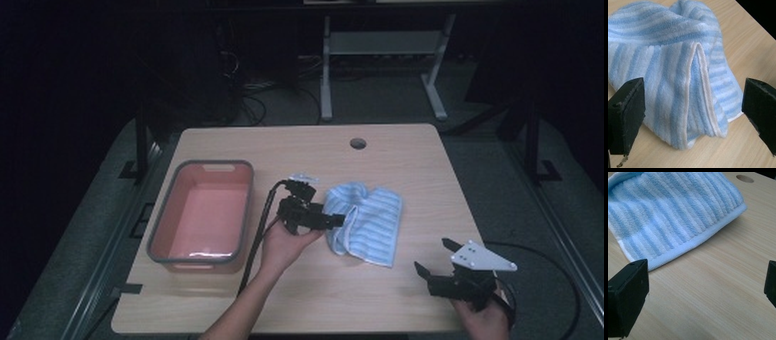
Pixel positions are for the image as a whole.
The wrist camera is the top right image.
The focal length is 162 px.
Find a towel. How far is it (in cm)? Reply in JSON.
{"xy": [671, 68], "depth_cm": 16.1}
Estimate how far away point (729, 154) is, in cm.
20.0
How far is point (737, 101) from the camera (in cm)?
23.5
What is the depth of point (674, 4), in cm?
21.7
